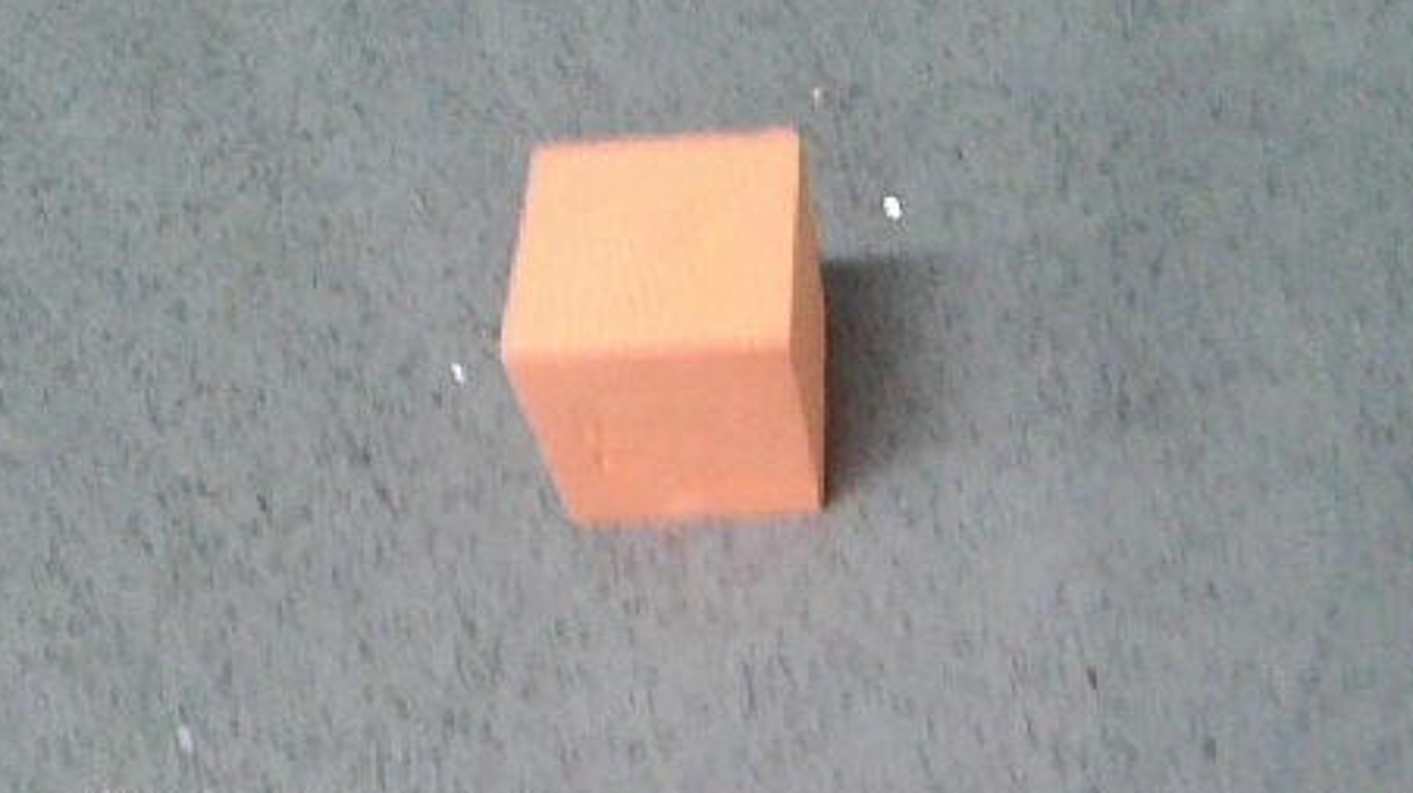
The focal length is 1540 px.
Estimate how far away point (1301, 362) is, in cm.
36.0
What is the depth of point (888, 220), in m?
0.402
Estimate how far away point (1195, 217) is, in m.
0.388
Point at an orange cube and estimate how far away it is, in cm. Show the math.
Position in the image: (665, 333)
Edges: (653, 138), (672, 514)
Size in pixels = sqrt((672 - 653)**2 + (514 - 138)**2) = 376 px
Real size ~ 8.3 cm
Distance from the camera = focal length * real size / size in pixels = 1540 * 8.3 / 376 = 34.0 cm
